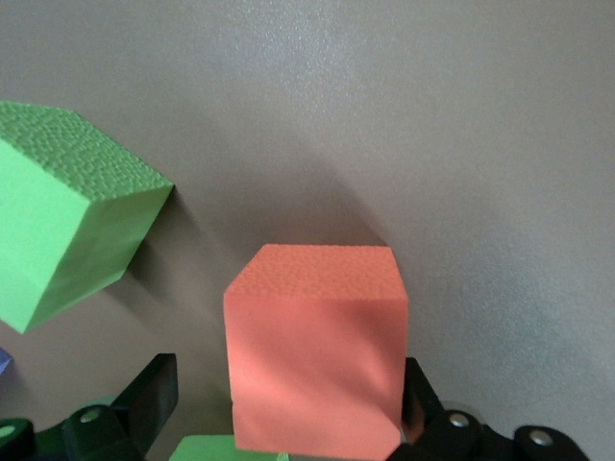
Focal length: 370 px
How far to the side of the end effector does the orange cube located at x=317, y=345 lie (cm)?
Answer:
right: 1.3 cm
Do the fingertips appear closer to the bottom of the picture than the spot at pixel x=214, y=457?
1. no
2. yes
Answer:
1
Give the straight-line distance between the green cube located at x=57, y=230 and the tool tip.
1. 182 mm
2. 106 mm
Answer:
2
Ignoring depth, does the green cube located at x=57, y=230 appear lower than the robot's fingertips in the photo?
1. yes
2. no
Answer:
2
